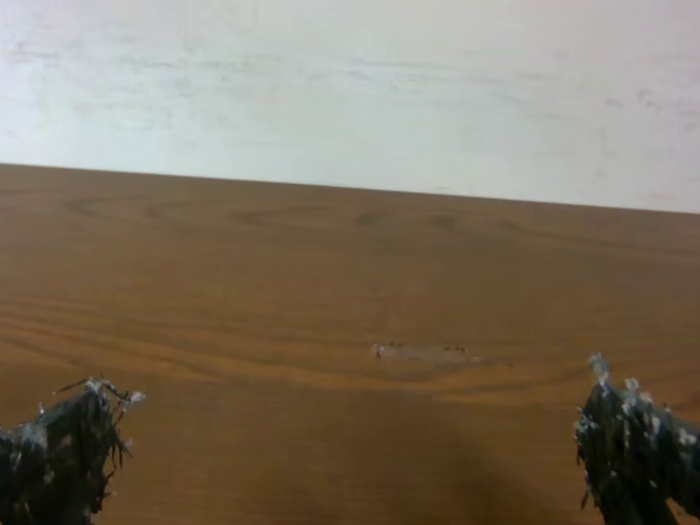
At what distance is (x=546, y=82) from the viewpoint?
1.789 feet

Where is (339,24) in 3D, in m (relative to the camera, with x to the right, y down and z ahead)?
(-0.013, -0.265, 0.522)

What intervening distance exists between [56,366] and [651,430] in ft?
1.169

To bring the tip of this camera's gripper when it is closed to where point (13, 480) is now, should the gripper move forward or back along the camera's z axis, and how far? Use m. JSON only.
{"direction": "back", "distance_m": 0.027}

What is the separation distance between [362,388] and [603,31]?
1.543ft

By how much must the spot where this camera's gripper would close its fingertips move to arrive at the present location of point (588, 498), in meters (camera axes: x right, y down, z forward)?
(0.047, 0.009, -0.008)

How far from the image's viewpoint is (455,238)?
0.522 m

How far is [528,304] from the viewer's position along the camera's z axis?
1.394ft

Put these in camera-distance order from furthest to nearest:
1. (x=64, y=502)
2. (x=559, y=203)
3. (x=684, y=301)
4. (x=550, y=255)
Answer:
(x=559, y=203) > (x=550, y=255) > (x=684, y=301) > (x=64, y=502)

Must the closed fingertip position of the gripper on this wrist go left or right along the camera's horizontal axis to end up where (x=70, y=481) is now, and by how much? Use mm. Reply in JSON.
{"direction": "left", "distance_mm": 46}

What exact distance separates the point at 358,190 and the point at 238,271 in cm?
23.6

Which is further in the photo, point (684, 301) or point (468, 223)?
point (468, 223)

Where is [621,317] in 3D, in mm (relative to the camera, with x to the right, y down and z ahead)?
(236, 47, 417)

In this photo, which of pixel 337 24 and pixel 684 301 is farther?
pixel 337 24

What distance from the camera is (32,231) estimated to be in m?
0.476

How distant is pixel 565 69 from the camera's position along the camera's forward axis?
0.538 meters

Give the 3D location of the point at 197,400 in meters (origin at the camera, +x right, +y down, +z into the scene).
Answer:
(-0.100, 0.090, 0.307)

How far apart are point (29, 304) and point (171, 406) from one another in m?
0.175

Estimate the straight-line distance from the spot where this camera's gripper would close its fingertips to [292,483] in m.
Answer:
0.193

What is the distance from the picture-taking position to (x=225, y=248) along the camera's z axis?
1.546ft

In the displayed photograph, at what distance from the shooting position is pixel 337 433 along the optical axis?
0.966ft

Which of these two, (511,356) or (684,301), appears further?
(684,301)

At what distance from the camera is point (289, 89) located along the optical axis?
0.558m

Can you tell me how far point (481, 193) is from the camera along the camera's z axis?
24.16 inches

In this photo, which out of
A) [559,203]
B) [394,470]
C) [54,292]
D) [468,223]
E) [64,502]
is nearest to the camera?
[64,502]

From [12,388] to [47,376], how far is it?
2.1 centimetres

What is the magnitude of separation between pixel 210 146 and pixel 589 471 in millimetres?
584
